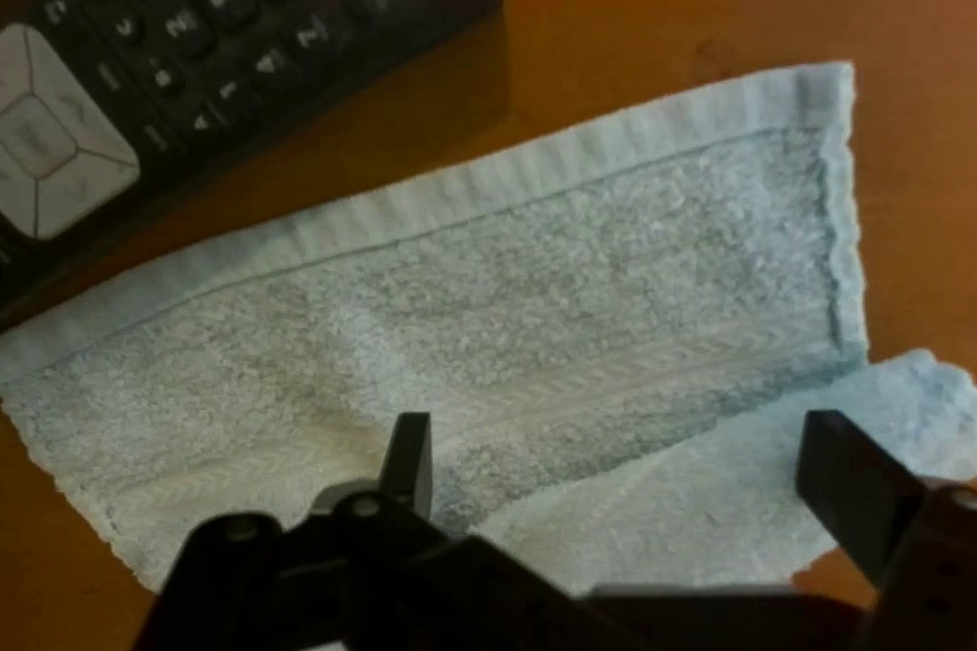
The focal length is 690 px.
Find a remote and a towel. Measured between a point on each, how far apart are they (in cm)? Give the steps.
Remote: pixel (87, 105), depth ≈ 13.4 cm
Towel: pixel (589, 290), depth ≈ 17.6 cm
Offset across the image ≈ 10.9 cm
Depth offset = 17.6 − 13.4 = 4.2 cm
Total distance = √(offset across the image² + depth offset²) = √(10.9² + 4.2²) = 11.7 cm
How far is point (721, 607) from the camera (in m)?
0.09
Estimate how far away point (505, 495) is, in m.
0.21
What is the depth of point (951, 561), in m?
0.09
